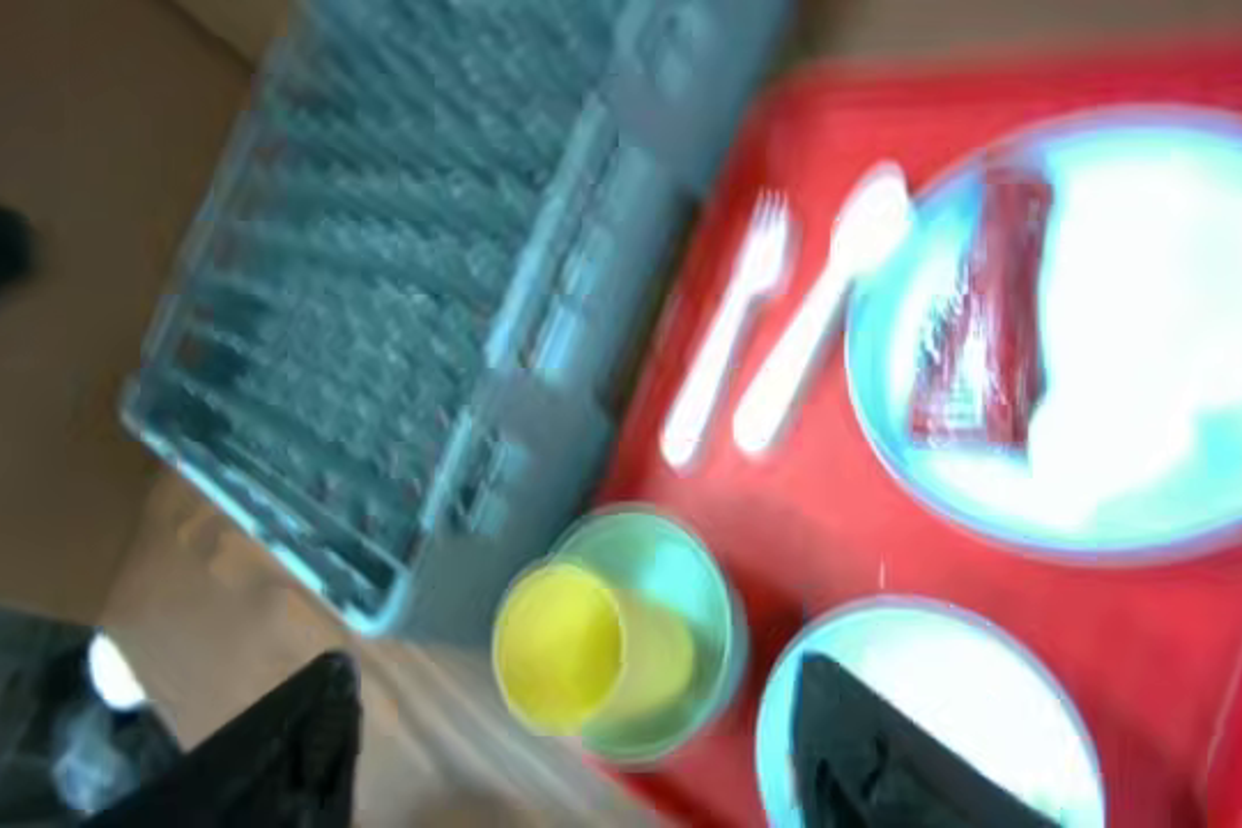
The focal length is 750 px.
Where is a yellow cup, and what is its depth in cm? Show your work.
Location: (594, 647)
Endpoints: (497, 619), (669, 702)
Size in pixels = sqrt((669 - 497)^2 + (702 - 619)^2) = 191 px
Actual size ≈ 8.9 cm
Depth = focal length * actual size / size in pixels = 750 * 8.9 / 191 = 34.9 cm
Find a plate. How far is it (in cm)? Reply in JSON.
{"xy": [1167, 468], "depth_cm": 27.9}
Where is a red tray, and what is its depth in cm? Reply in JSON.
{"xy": [1176, 642], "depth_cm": 27.1}
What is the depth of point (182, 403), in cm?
69.2
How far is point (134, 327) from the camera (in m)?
0.76
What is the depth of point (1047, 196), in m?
0.33
